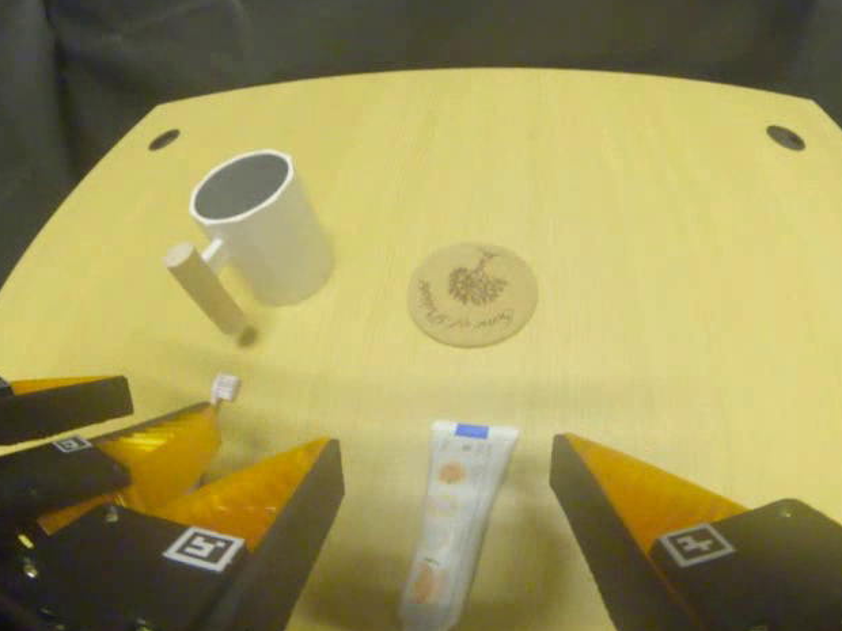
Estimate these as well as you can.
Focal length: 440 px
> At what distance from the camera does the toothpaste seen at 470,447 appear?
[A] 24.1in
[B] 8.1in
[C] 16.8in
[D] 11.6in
[B]
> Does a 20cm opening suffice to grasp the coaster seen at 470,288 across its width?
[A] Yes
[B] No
[A]
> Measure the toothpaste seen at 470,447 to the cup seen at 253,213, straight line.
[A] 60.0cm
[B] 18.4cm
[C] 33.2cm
[B]
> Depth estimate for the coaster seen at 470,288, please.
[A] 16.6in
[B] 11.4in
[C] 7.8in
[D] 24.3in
[B]
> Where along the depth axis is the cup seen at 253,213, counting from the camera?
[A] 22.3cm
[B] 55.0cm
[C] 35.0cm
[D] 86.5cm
[A]
